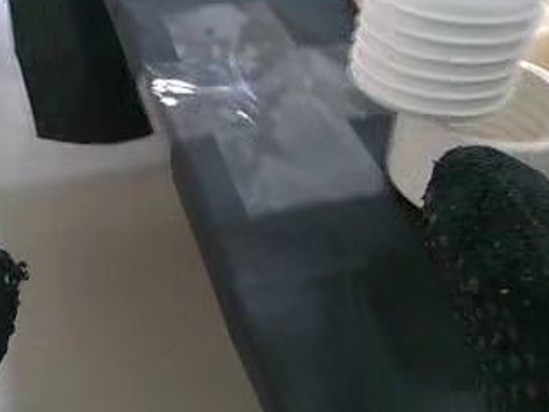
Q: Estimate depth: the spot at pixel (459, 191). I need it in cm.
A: 9.9 centimetres
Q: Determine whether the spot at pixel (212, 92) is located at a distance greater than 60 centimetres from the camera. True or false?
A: false
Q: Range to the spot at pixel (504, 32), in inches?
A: 8.0 inches
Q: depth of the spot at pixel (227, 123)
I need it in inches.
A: 11.3 inches
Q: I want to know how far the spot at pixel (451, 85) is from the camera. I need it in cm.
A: 21.4 centimetres
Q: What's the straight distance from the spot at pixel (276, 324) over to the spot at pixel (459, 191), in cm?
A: 12.4 centimetres
